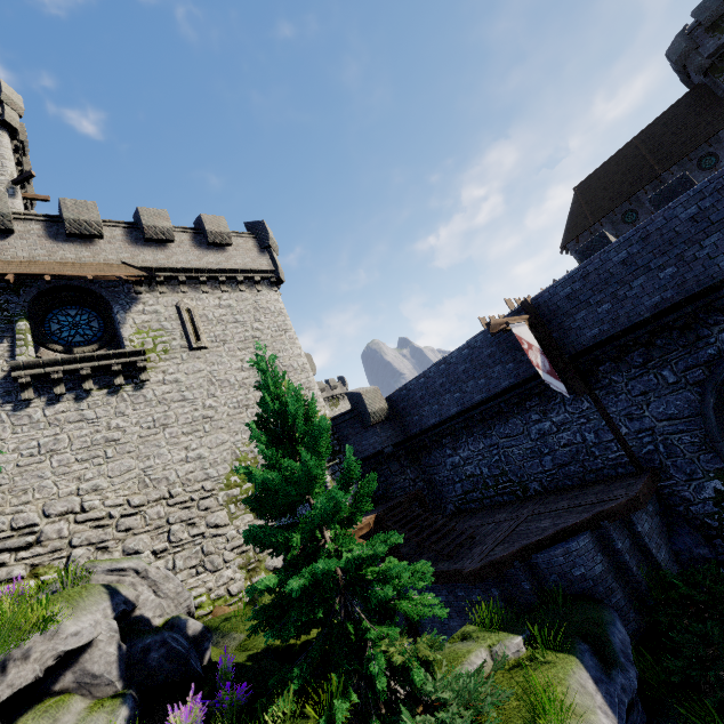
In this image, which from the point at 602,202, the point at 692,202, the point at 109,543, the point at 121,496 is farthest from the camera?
the point at 602,202

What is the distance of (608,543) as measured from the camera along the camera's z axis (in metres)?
10.5

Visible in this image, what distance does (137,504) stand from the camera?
12.8 meters

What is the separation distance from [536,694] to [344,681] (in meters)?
3.19

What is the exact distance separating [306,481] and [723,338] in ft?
40.6

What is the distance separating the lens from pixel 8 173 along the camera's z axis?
21.7m

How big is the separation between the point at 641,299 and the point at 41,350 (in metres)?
21.3

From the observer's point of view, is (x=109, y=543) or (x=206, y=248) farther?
(x=206, y=248)

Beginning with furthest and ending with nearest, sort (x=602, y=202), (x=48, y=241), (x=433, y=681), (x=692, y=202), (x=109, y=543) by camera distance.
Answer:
(x=602, y=202)
(x=48, y=241)
(x=109, y=543)
(x=692, y=202)
(x=433, y=681)

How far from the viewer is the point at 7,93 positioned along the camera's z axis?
23113 millimetres

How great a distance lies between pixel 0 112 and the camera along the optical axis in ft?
74.1

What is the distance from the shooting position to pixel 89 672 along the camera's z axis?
664 centimetres

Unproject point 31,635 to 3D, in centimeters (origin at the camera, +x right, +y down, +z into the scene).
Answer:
(-543, 449, 600)

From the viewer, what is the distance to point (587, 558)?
397 inches

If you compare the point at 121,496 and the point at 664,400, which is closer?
the point at 664,400

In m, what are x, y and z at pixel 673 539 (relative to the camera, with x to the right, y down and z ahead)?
(9.61, 5.48, 11.34)

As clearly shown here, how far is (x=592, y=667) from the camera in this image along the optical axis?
21.8ft

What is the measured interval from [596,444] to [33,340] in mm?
21882

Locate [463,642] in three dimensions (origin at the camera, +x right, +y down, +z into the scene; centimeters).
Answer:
(216, 599, 784)

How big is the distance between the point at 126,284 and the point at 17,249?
3782 mm

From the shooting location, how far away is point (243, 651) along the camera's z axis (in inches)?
383

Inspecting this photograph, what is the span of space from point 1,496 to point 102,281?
9149mm

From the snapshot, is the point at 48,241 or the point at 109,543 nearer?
the point at 109,543
